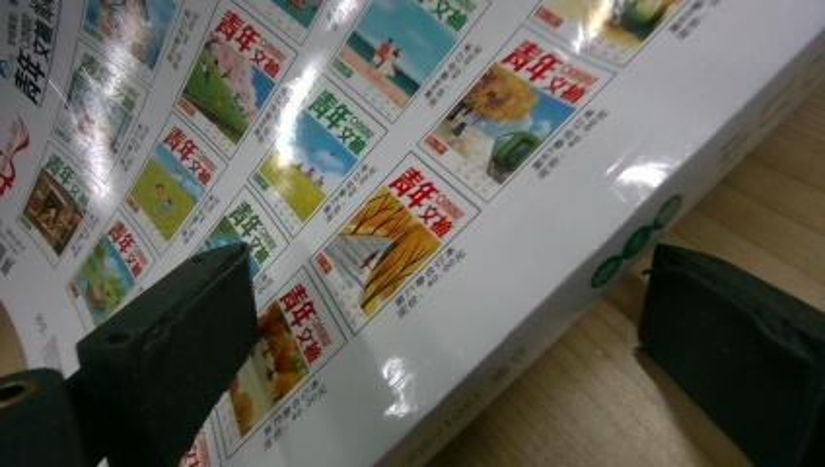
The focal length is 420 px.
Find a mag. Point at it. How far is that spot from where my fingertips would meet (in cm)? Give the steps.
Where the fingertips would meet: at (444, 258), depth ≈ 11.2 cm
Mag: at (244, 59), depth ≈ 13.0 cm
Forward = object depth − fingertip depth = 13.0 − 11.2 = 1.8 cm
Right of the fingertips ≈ -6.1 cm
Down from the fingertips ≈ -6.1 cm
Straight-line distance = √(forward² + right² + down²) = √(1.8² + (-6.1)² + (-6.1)²) = 8.8 cm
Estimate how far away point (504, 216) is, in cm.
8.4
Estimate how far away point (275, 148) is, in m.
0.12
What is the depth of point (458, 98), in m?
0.10
